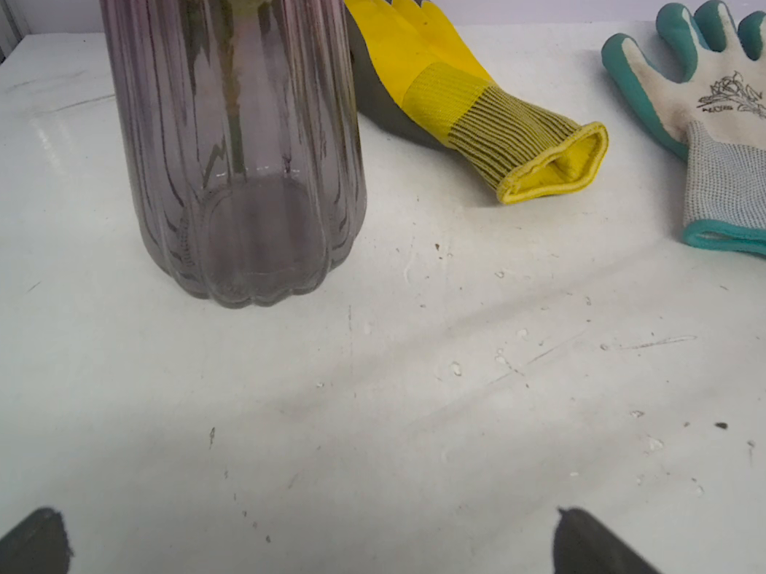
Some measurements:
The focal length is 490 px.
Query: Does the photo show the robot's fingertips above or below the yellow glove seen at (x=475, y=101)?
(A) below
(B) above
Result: A
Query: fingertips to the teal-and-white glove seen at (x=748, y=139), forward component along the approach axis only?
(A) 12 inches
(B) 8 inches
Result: B
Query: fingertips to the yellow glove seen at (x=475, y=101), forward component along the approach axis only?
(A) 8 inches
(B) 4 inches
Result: A
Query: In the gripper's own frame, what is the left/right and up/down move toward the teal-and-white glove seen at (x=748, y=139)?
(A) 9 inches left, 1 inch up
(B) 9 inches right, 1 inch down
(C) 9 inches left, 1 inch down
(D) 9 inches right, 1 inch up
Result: D
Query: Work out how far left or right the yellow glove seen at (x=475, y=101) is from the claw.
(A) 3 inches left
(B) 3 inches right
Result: B
